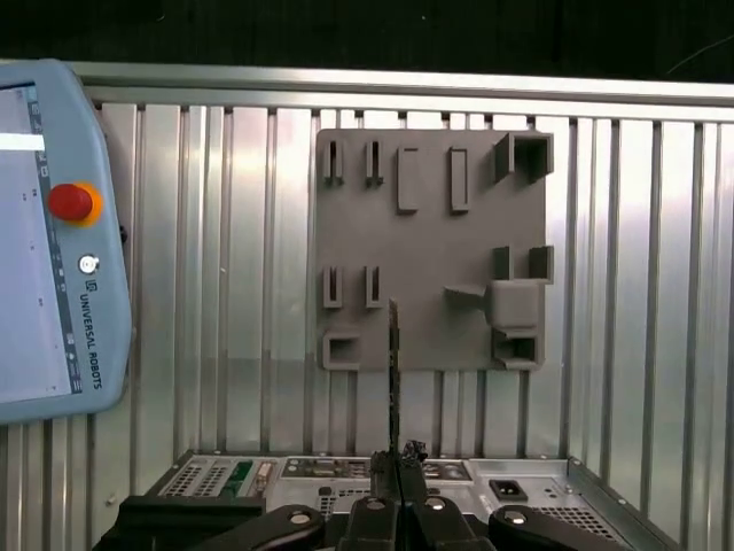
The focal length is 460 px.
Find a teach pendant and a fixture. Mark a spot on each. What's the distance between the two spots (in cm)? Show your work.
Teach pendant: pixel (46, 254), depth ≈ 37.5 cm
Fixture: pixel (436, 254), depth ≈ 41.0 cm
Offset in the image plane ≈ 33.0 cm
Depth offset = 41.0 - 37.5 = 3.5 cm
Total distance = √(offset in the image plane² + depth offset²) = √(33.0² + 3.5²) = 33.2 cm
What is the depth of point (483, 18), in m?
1.213
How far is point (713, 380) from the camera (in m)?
0.422
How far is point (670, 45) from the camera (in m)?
1.232
